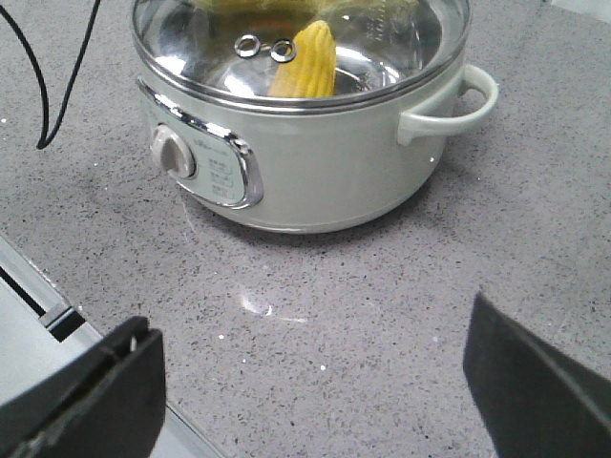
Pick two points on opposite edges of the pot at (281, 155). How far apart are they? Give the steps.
Real span: about 22.2 cm
Edges: (146, 116), (485, 116)
Span in the image = 485 - 146 = 339 px
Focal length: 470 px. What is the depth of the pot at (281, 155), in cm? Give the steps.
Distance from the camera = focal length * real span / span in the image = 470 * 22.2 / 339 = 30.8 cm
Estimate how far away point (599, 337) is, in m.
0.322
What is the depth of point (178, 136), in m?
0.307
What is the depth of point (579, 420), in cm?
7.2
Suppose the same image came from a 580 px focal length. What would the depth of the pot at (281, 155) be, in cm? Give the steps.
Distance from the camera = focal length * real span / span in the image = 580 * 22.2 / 339 = 38.0 cm
